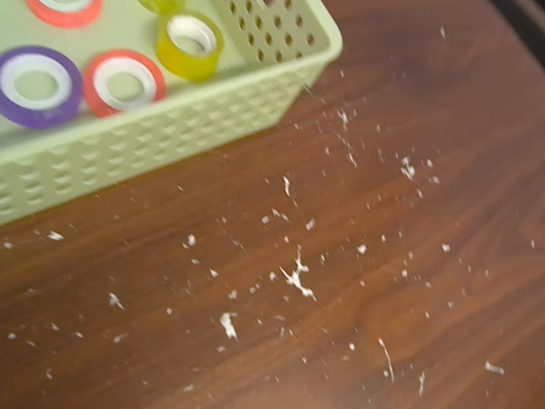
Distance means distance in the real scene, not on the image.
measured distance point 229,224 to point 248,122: 2.6 inches
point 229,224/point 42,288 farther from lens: Point 229,224
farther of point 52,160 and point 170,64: Point 170,64
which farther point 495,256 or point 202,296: Point 495,256
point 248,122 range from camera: 11.6 inches
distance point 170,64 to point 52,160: 5.6 inches
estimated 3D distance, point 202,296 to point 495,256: 10.1 inches
